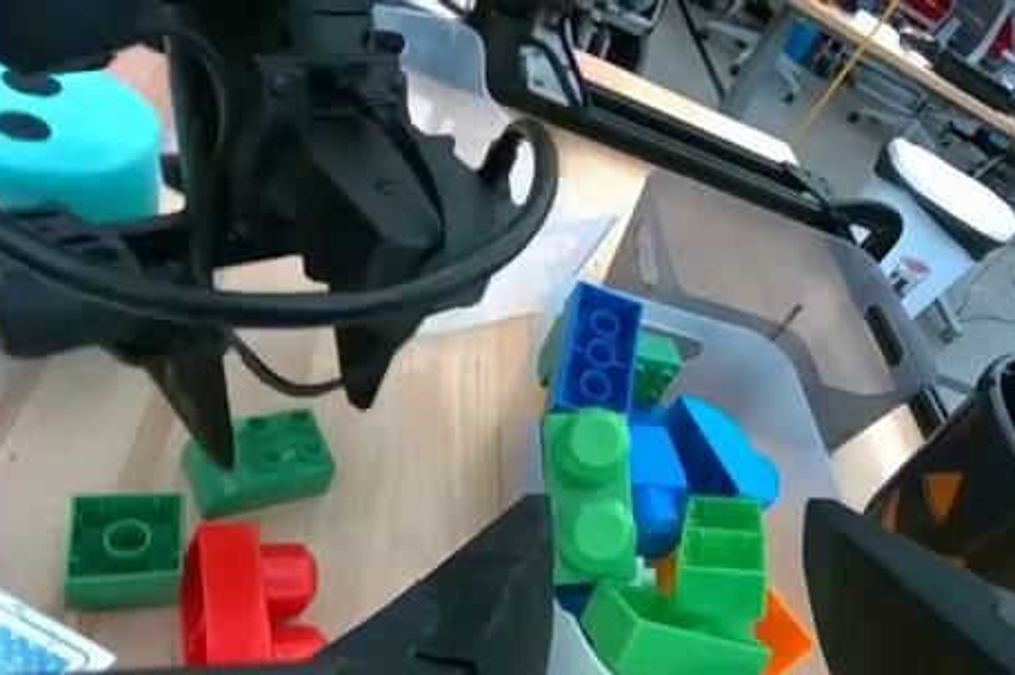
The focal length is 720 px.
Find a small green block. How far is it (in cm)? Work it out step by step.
Location: (283, 474)
Edges: (248, 421), (268, 505)
Apparent size = √((268 - 248)² + (505 - 421)²) = 86 px
True size ≈ 3.5 cm
Distance = focal length · true size / apparent size = 720 · 3.5 / 86 = 29.3 cm
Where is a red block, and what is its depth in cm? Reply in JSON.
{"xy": [252, 580], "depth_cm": 23.1}
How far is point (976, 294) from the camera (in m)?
3.322
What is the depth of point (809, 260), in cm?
53.0
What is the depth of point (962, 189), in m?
2.084
